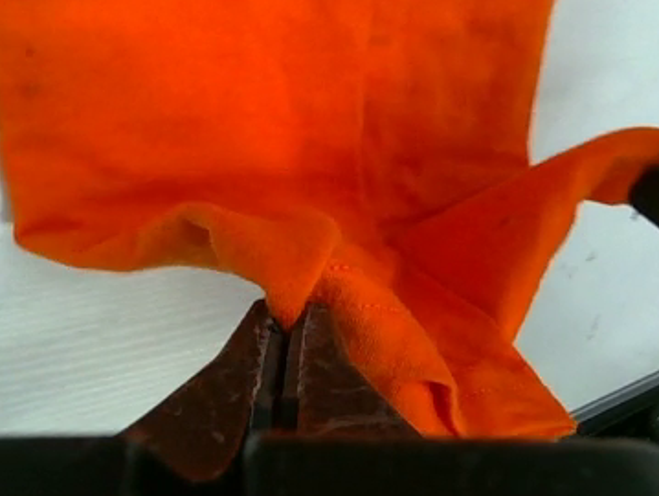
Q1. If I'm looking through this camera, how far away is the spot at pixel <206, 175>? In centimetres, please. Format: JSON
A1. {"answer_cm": 22.6}

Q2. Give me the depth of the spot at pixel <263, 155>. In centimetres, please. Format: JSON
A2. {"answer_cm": 23.5}

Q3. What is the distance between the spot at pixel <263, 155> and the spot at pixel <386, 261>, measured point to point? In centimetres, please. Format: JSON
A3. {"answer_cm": 5.6}

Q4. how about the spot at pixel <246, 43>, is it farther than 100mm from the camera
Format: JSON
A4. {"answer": true}

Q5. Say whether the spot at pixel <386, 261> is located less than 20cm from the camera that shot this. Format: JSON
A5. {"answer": false}

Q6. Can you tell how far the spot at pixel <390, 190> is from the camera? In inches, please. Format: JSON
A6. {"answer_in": 10.6}

